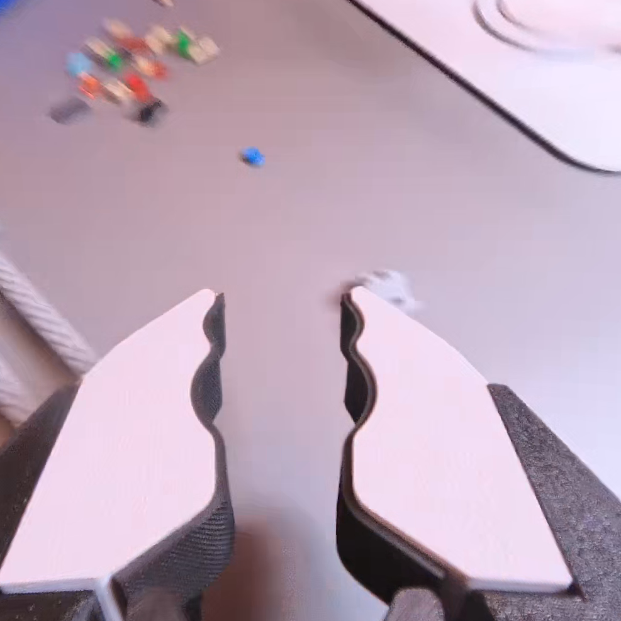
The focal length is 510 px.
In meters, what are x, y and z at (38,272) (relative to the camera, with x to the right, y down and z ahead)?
(-0.114, -0.016, 0.206)

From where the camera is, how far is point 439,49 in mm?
298

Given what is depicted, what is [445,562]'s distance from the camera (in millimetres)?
64

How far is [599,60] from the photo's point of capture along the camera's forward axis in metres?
0.298

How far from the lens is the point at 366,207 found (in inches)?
9.27

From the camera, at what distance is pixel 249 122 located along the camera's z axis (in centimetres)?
26.3

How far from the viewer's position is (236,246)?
219mm

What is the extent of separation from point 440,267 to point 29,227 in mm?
180

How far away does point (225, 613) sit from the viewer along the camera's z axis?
146mm

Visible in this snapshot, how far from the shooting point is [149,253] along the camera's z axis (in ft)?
0.704

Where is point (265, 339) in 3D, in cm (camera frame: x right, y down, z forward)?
(-1.8, 1.1, 19.6)

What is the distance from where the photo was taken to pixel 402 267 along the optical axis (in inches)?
8.59

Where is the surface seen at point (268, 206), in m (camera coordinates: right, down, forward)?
(-0.020, -0.047, 0.233)

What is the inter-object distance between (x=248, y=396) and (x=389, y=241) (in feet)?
0.308
